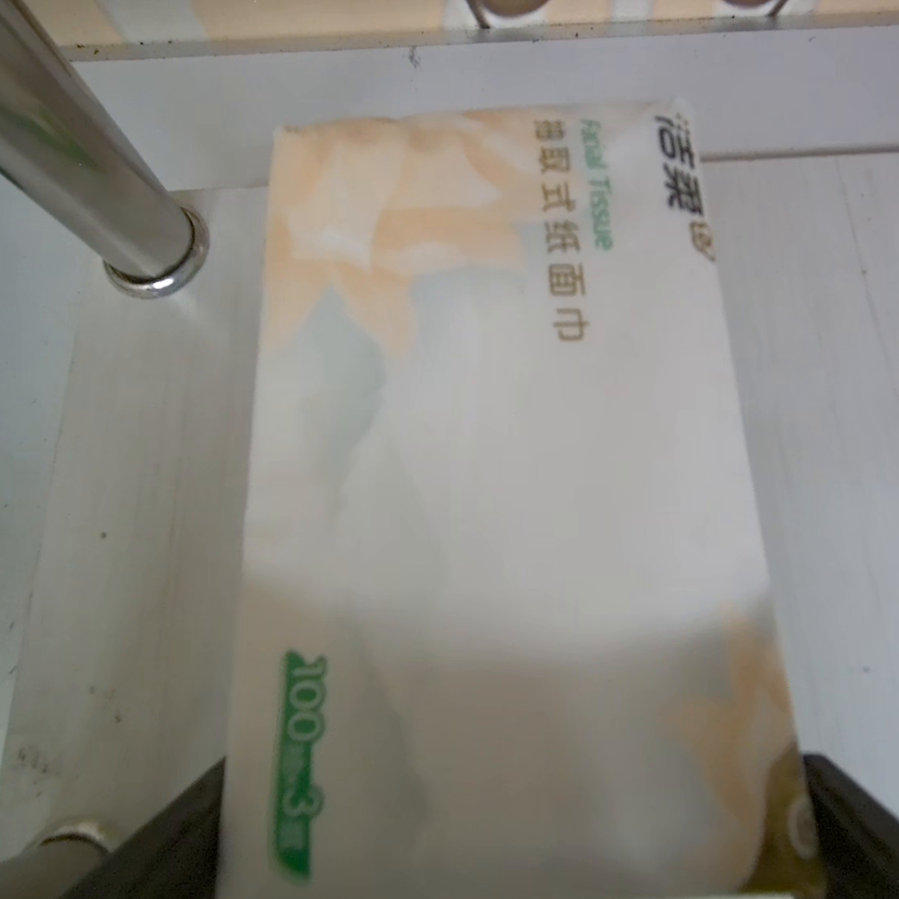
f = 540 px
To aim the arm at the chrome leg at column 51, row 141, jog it 10.6 centimeters left and 9.7 centimeters up.
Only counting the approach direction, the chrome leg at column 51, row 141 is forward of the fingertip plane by 7.6 centimeters.
